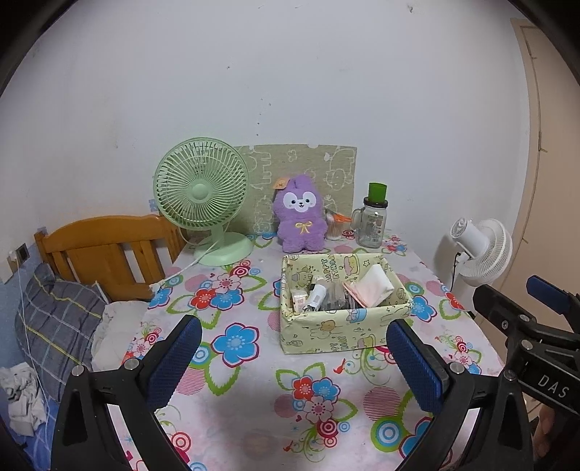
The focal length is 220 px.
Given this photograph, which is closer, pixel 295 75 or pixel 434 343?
pixel 434 343

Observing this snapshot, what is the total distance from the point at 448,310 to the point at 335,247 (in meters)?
0.358

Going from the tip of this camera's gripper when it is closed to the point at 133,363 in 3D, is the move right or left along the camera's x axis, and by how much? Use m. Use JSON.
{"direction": "left", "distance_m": 0.061}

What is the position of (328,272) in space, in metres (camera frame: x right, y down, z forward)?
(0.069, 0.037, 0.418)

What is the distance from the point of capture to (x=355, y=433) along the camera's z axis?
0.208m

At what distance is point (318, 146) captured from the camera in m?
0.604

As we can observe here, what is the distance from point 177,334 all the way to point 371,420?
0.279 metres

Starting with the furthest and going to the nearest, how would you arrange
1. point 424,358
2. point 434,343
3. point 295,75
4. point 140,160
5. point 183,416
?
point 140,160 > point 295,75 > point 434,343 > point 183,416 > point 424,358

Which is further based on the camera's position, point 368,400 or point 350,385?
point 350,385

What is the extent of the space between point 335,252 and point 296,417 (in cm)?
44.9

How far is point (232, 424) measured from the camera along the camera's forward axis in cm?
22.2

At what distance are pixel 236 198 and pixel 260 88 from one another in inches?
13.58

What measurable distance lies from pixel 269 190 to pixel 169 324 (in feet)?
1.540

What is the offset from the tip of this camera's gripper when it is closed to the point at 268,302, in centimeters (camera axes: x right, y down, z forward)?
(-4.7, 6.4, 30.9)

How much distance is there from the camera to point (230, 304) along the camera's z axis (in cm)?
43.1

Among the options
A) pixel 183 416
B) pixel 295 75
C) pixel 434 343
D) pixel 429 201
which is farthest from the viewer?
pixel 429 201

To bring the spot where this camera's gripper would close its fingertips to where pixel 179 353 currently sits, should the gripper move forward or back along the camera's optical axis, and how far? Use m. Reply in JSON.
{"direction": "back", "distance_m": 0.047}

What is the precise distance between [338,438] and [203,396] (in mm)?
194

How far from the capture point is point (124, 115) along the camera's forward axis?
45.4cm

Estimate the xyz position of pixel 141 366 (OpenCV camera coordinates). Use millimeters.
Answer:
(-58, 43, 63)

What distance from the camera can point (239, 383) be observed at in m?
0.281

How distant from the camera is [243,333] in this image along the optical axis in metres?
0.368

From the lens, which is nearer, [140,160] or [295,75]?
[295,75]

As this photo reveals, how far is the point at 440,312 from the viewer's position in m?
0.386

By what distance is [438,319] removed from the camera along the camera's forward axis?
0.368 m

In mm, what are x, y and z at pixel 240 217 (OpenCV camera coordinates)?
(-166, -115, 690)

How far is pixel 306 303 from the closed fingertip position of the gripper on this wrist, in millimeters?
177
